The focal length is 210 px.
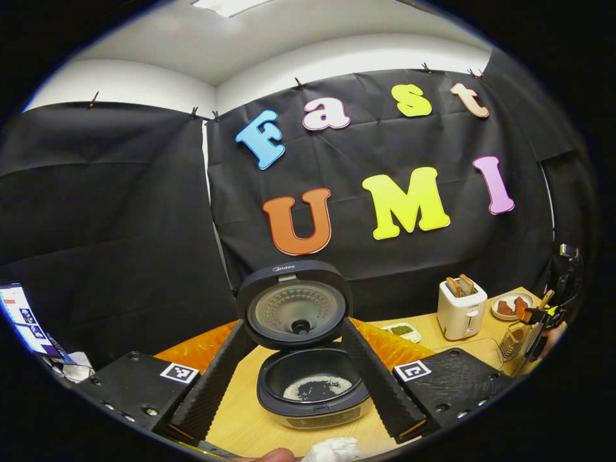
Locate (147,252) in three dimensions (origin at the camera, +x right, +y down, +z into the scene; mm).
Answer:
(-633, 96, 624)

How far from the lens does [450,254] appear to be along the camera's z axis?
67.4 cm

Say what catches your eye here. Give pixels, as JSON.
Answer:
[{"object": "rice cooker", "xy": [313, 385]}, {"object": "holder", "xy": [511, 341]}]

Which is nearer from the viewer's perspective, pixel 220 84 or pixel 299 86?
pixel 299 86

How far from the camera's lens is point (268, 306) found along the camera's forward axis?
1.158 feet

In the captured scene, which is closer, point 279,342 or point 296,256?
point 279,342

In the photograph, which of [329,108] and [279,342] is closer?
[279,342]

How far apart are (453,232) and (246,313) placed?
2.594ft

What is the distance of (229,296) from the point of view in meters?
0.94

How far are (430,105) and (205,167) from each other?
1.21m

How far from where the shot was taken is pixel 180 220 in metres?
0.79

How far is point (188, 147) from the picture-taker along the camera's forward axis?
0.85m

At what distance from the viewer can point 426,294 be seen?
692 millimetres

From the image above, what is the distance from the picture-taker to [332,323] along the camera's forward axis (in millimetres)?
377

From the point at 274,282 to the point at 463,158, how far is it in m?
0.91

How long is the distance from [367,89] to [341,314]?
107.6 centimetres

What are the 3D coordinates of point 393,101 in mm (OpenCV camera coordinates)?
(408, -690, 718)

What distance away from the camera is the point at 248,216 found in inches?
37.56
